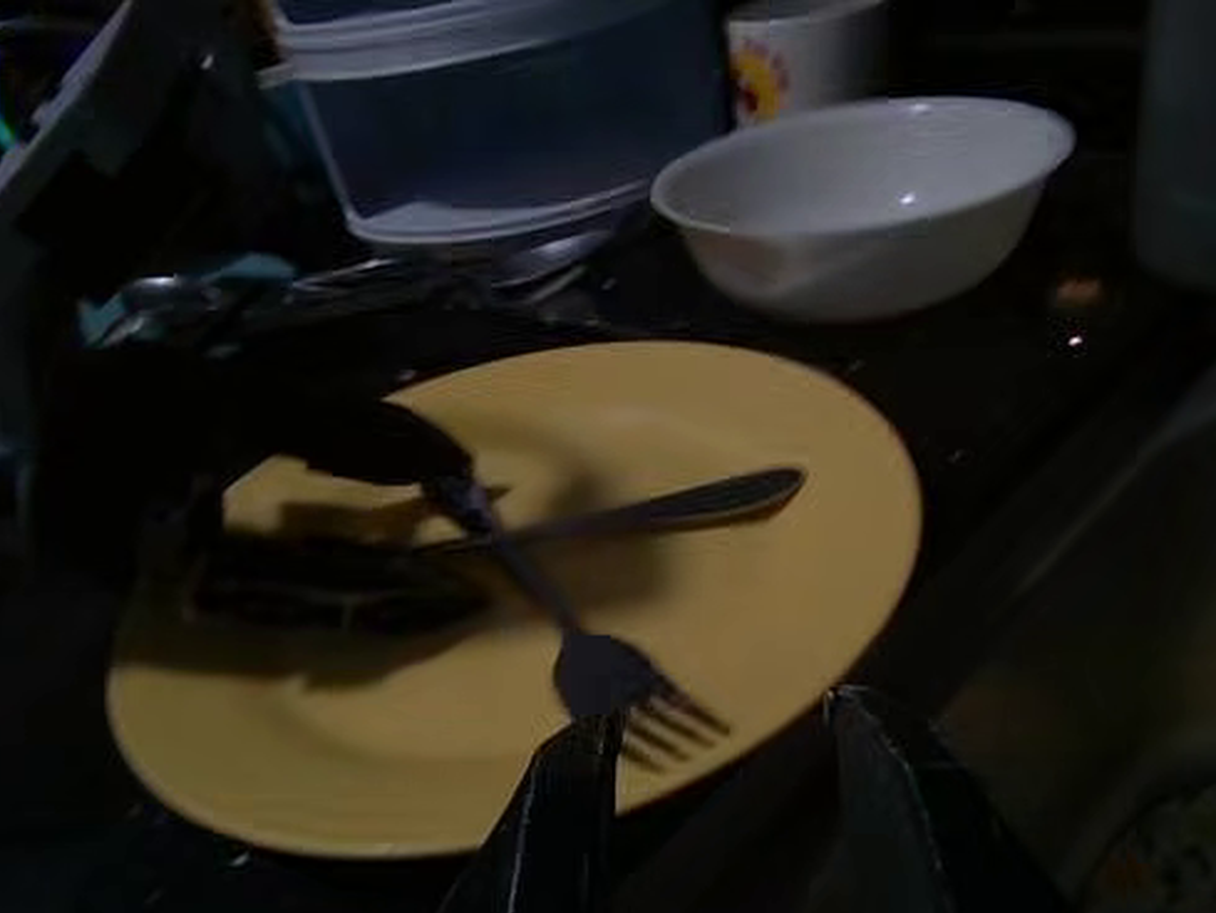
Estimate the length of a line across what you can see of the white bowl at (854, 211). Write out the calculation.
Physical size ≈ 12.5 cm
Endpoints: (685, 240), (1042, 181)
Size in the image = sqrt((1042 - 685)^2 + (240 - 181)^2) = 362 px
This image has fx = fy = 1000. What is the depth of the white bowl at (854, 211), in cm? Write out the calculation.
Distance = focal length * physical size / size in the image = 1000 * 12.5 / 362 = 34.5 cm
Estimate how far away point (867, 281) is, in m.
0.35
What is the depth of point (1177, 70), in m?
0.33
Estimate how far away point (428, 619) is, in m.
0.27
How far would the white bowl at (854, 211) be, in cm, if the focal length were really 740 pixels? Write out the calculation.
Distance = focal length * physical size / size in the image = 740 * 12.5 / 362 = 25.6 cm
